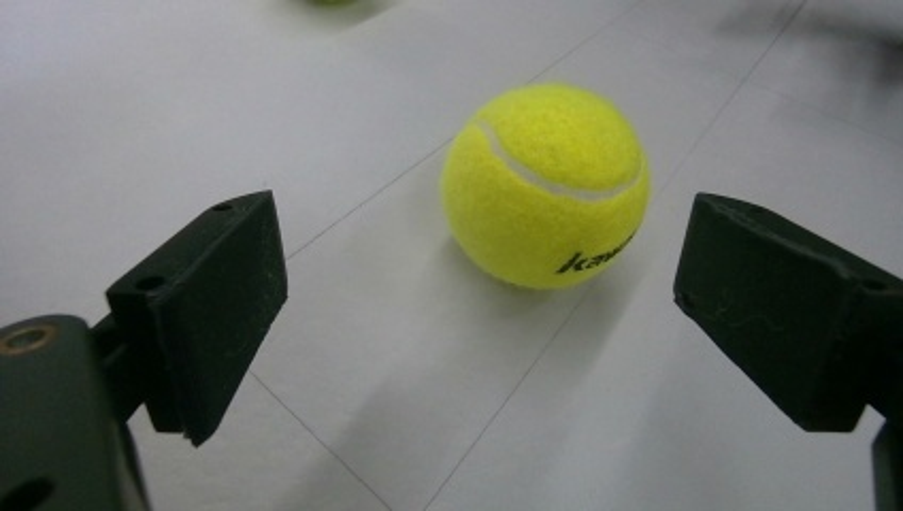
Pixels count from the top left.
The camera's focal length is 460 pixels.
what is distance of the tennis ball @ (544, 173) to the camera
~12.5 cm

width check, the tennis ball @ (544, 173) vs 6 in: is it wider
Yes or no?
no

